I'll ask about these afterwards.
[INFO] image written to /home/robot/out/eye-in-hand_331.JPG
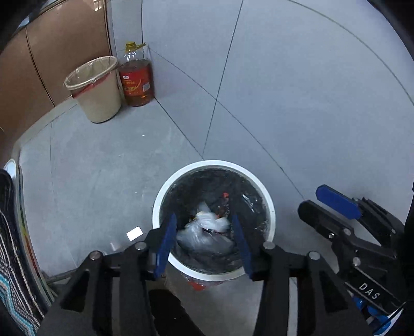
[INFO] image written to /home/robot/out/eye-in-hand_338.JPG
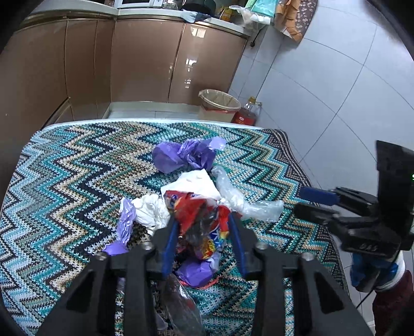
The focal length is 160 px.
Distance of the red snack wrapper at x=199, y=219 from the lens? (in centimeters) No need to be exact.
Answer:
12 centimetres.
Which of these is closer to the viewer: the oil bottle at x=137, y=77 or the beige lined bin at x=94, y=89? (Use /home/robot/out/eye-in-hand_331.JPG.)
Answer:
The beige lined bin.
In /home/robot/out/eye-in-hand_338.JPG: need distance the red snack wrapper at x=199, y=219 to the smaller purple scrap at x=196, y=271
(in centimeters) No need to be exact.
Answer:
6 centimetres.
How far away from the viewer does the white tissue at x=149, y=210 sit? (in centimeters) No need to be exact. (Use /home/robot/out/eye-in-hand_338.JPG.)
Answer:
15 centimetres.
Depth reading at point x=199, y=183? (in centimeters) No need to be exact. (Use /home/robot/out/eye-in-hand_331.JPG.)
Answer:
39 centimetres.
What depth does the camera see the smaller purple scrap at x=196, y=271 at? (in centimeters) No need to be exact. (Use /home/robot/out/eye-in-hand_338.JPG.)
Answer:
13 centimetres.
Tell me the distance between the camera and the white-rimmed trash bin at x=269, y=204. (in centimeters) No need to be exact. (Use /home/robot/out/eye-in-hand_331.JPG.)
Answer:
32 centimetres.
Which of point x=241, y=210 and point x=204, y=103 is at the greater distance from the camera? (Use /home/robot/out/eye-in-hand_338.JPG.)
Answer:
Point x=204, y=103.
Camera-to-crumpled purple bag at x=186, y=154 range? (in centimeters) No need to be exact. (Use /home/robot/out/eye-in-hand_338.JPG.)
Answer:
21 centimetres.
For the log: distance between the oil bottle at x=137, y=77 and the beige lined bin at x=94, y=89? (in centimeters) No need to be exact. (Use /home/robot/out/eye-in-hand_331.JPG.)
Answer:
21 centimetres.
